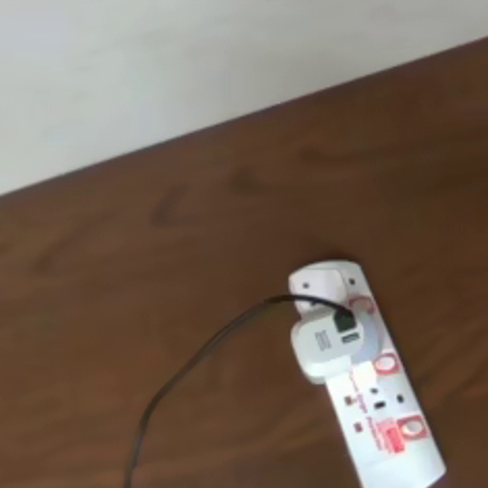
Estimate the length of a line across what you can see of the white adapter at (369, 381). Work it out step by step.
True span: about 6.4 cm
Endpoints: (330, 398), (401, 368)
Span in the image = sqrt((401 - 330)^2 + (398 - 368)^2) = 77 px
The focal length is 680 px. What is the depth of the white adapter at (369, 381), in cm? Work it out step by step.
Depth = focal length * true span / span in the image = 680 * 6.4 / 77 = 56.5 cm
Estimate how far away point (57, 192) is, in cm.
76.4
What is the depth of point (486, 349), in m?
0.576
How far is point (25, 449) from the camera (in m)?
0.623
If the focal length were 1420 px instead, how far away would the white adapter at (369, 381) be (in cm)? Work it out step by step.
Depth = focal length * true span / span in the image = 1420 * 6.4 / 77 = 118.0 cm
